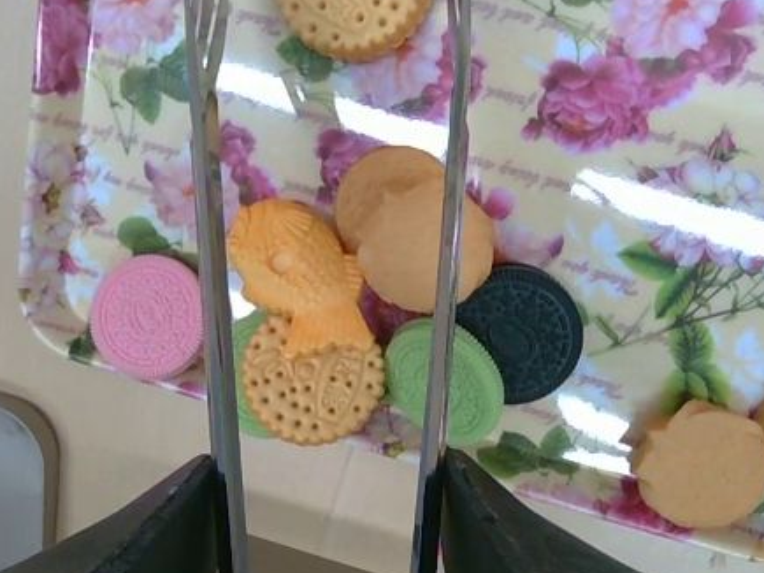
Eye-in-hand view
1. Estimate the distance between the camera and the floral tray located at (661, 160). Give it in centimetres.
21.1
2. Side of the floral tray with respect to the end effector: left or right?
right
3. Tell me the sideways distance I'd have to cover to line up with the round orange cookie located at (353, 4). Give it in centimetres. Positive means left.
-0.6
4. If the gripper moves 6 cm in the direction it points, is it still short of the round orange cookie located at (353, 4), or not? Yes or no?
Yes.
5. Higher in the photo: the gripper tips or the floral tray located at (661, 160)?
The floral tray located at (661, 160).
